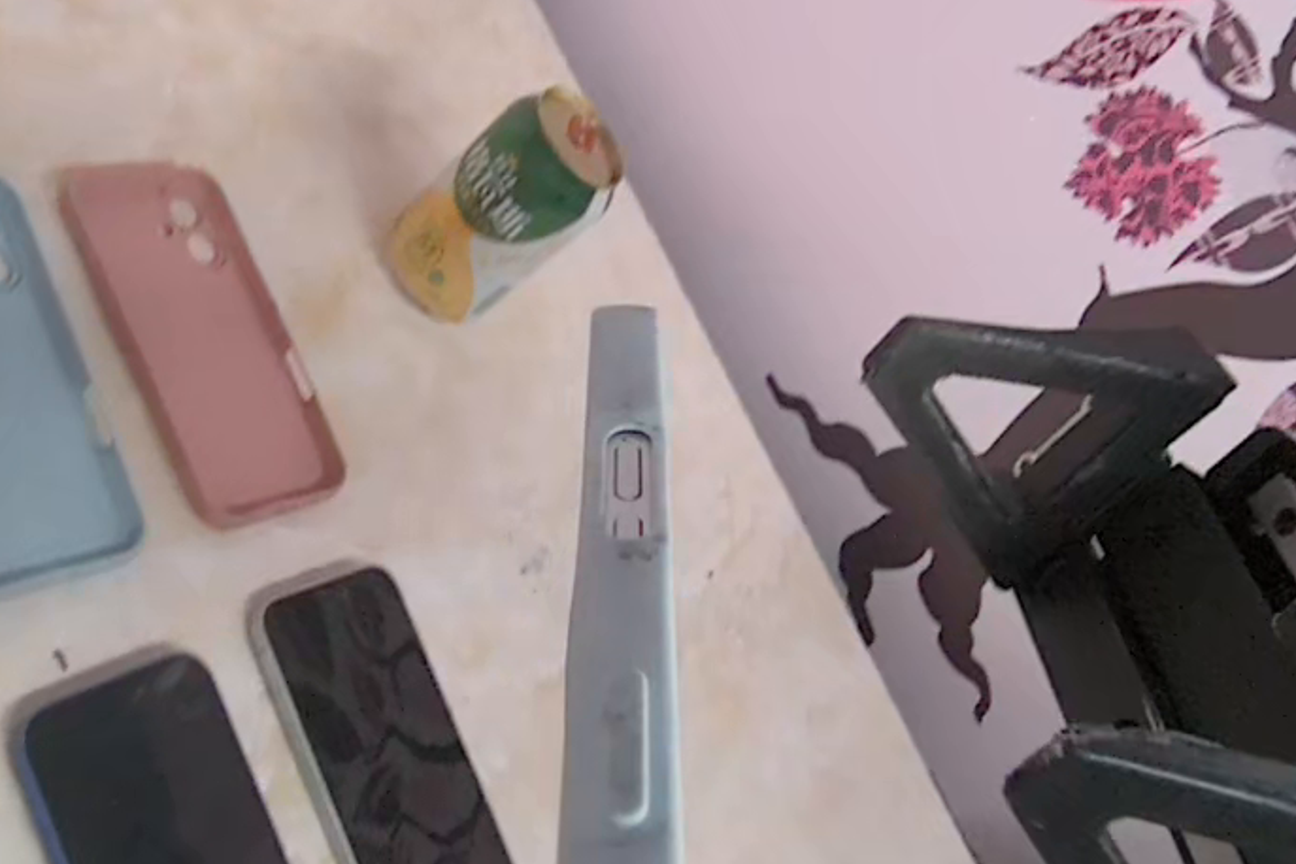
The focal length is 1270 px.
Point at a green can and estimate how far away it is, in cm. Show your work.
Pixel: (536, 178)
Edge pixels: (413, 300), (597, 116)
Size in the image = √((597 - 413)² + (300 - 116)²) = 260 px
Actual size ≈ 12.2 cm
Distance from the camera = focal length · actual size / size in the image = 1270 · 12.2 / 260 = 59.6 cm
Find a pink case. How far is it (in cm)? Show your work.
Pixel: (146, 217)
Edge pixels: (125, 165), (282, 512)
Size in the image = √((282 - 125)² + (512 - 165)²) = 381 px
Actual size ≈ 15.5 cm
Distance from the camera = focal length · actual size / size in the image = 1270 · 15.5 / 381 = 51.7 cm
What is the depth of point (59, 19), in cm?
55.8
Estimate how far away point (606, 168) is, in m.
0.60
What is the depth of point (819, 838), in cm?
66.6
